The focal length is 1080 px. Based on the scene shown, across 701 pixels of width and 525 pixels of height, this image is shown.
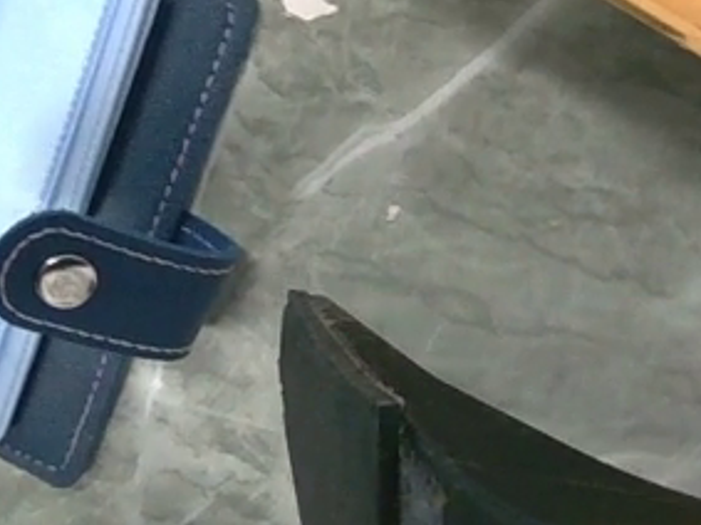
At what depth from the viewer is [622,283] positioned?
0.188 m

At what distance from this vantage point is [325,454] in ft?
0.403

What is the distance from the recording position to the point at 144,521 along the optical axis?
0.212 metres

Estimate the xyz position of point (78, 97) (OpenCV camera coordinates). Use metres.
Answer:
(-0.046, -0.028, 0.175)

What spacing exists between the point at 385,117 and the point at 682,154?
45mm

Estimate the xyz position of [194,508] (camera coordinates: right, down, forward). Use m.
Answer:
(-0.031, 0.048, 0.210)

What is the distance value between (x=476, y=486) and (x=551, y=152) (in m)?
0.105

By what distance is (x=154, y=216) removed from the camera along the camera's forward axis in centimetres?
18.7

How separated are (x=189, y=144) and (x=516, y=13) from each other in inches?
2.24

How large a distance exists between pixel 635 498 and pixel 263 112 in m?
0.115

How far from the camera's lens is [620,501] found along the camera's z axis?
83 mm

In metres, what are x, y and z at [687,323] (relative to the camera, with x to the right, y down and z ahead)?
(0.052, 0.009, 0.189)

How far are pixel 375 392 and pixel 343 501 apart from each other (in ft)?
0.047

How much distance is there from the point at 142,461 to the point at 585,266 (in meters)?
0.089

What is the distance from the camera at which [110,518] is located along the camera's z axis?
21.3cm

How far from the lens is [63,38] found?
173 millimetres

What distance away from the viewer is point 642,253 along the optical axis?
0.186 metres

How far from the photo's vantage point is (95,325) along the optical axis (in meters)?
0.170
